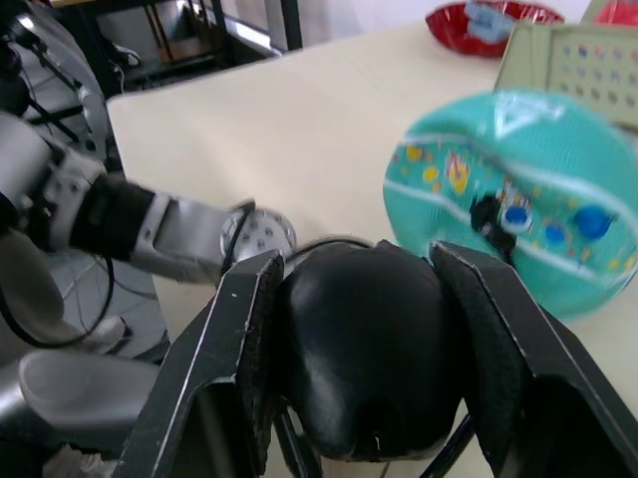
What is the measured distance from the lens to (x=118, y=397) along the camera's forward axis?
0.409 m

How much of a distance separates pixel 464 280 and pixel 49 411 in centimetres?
43.1

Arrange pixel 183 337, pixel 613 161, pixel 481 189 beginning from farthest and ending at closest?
pixel 481 189, pixel 613 161, pixel 183 337

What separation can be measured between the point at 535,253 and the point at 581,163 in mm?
59

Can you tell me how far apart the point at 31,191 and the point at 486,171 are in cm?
29.7

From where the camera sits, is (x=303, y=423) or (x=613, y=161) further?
(x=613, y=161)

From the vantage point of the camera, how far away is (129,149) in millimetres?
564

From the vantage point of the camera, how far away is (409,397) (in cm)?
6.4

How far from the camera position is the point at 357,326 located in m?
0.069

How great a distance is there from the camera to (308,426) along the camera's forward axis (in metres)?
0.066

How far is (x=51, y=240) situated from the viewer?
25.2 cm

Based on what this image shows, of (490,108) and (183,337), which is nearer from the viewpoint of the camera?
(183,337)

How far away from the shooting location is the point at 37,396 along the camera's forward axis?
35.9 cm

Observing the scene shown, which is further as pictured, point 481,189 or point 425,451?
point 481,189

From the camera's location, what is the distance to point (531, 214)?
0.246m

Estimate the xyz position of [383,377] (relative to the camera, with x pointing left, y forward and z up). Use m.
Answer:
(-0.011, 0.065, -0.024)

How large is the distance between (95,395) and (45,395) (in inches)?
1.74

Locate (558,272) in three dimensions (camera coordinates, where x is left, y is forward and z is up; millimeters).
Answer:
(-144, 233, -23)

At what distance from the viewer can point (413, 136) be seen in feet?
1.005

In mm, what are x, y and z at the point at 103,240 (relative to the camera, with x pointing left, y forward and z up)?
(148, 266, -4)

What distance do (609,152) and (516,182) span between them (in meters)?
0.051

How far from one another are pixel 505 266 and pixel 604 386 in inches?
0.95

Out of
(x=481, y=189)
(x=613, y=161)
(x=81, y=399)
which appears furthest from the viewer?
(x=81, y=399)
